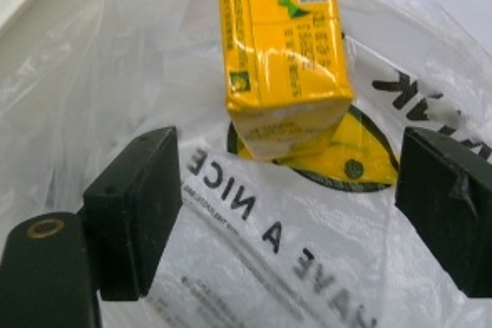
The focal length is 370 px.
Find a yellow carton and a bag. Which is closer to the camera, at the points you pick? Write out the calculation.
Yellow carton: at (283, 49), depth ≈ 11.5 cm
Bag: at (123, 107), depth ≈ 21.2 cm
Depths: 11.5 < 21.2
Closer to the camera: yellow carton
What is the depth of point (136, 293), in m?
0.072
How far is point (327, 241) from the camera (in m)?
0.203
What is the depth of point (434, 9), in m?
0.164
